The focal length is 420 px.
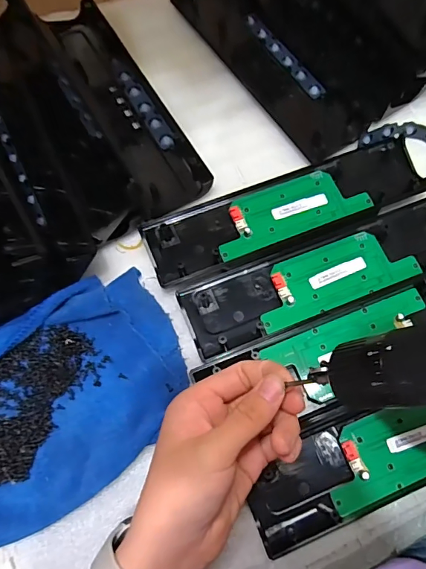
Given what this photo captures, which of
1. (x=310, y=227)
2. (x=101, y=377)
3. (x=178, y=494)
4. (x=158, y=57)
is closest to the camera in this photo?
(x=178, y=494)

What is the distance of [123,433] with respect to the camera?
29.9 cm

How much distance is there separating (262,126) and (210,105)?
5.5 cm

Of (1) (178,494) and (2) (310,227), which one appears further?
(2) (310,227)

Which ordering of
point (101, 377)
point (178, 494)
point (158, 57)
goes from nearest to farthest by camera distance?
point (178, 494)
point (101, 377)
point (158, 57)

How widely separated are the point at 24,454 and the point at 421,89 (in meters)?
0.46

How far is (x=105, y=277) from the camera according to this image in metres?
0.37

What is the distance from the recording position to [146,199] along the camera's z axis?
1.276ft

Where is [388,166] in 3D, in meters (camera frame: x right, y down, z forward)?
(0.164, -0.105, 0.389)

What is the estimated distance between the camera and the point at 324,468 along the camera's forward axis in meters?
0.28

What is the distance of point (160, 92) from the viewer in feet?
1.40

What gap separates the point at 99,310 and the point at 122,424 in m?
0.09

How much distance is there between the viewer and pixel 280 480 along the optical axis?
28.2 centimetres

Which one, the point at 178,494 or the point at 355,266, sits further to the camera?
the point at 355,266

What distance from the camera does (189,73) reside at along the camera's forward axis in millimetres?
446

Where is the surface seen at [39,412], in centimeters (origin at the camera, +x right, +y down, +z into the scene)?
(-12.5, 9.7, 31.8)

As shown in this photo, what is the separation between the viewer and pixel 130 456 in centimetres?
29.3

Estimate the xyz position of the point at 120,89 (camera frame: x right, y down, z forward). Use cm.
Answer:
(-8.2, -17.8, 44.2)

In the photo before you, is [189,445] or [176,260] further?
[176,260]

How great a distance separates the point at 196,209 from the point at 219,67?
0.16 metres

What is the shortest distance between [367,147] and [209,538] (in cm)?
35.1

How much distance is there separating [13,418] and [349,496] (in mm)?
248

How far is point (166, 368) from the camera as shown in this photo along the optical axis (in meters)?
0.32
